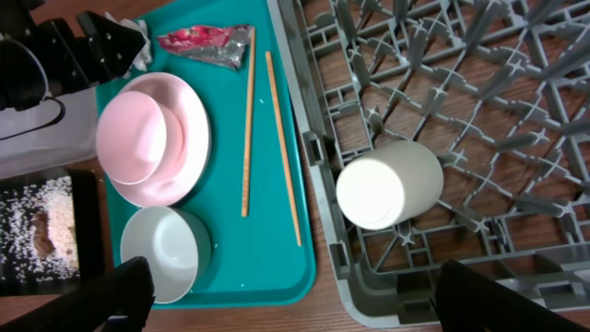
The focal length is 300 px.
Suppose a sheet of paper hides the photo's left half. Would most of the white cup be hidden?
No.
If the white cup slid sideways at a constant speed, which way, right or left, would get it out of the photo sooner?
Right.
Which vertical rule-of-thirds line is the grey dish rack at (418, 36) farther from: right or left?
Left.
